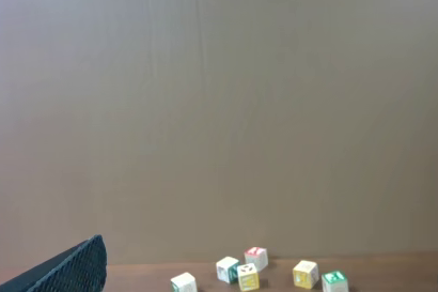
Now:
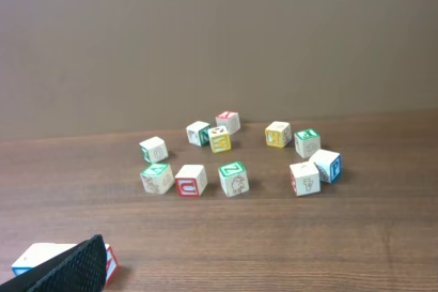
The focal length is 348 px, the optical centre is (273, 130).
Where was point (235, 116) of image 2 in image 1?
[263, 252]
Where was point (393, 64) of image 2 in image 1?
[415, 205]
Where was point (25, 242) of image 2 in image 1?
out of view
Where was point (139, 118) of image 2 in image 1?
[171, 250]
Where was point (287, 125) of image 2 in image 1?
[315, 266]
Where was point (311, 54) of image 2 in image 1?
[336, 194]
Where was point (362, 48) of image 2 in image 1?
[384, 190]
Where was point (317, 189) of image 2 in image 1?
out of view
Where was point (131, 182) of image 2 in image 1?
out of view
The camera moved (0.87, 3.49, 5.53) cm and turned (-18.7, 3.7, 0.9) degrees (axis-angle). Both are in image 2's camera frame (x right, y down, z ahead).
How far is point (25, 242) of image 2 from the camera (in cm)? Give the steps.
Same point in image 1: out of view, so can't triangulate
Depth by eye ~ 40.7 cm
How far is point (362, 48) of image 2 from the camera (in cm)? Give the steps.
Same point in image 1: (384, 190)
Lens distortion: small
Corrected for the turn = (384, 190) rotated by (18.7, -3.7, -0.9) degrees = (359, 74)
Disparity in y = 74 - 48 = 26 px
Pixels from centre = 74 - 130 = -56 px
Depth = (focal length * move down - pixels from centre * move ahead) / disparity = (348 * 3.49 - (-56) * 5.53) / 26 = (1214.52 - (-309.68)) / 26 = 1524.2 / 26 = 58.6 cm
